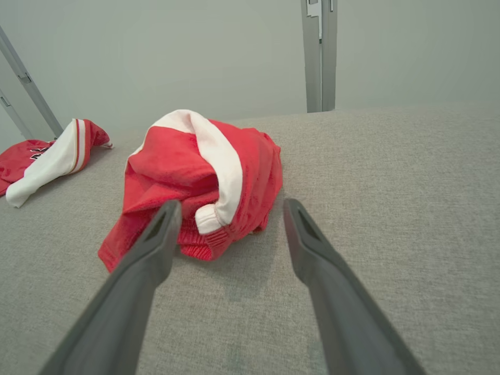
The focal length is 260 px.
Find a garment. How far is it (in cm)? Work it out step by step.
Location: (63, 160)
Edge pixels: (6, 195), (99, 127)
Span in pixels = √((99 - 6)² + (195 - 127)²) = 115 px
Actual span ≈ 15.8 cm
Distance from the camera = focal length × actual span / span in pixels = 260 × 15.8 / 115 = 35.7 cm
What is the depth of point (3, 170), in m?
0.430
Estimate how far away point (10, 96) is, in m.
0.811
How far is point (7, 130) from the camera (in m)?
0.802
